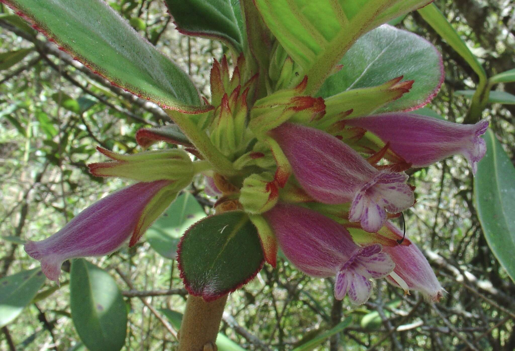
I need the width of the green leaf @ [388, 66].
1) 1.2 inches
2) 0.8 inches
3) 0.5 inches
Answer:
1) 1.2 inches
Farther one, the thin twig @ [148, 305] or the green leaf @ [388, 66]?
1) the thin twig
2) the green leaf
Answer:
1) the thin twig
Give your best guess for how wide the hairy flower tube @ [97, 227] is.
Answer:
0.4 inches
